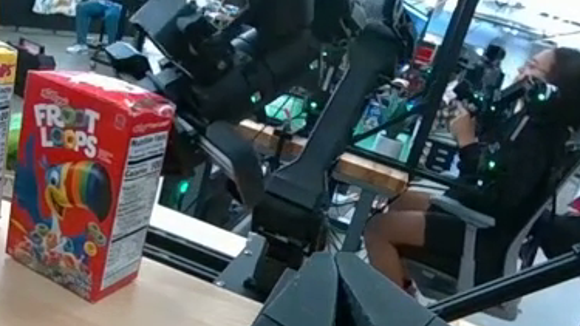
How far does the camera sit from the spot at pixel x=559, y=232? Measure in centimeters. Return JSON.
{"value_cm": 171.8}
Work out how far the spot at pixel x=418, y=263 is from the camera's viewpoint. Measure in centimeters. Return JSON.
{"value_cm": 155.7}
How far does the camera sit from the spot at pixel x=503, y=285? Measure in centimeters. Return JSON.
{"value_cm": 53.2}
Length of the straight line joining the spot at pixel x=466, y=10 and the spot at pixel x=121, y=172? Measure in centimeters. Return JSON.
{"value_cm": 144.2}
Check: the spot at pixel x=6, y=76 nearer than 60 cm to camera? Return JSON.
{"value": true}
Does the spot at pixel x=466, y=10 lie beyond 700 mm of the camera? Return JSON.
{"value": true}
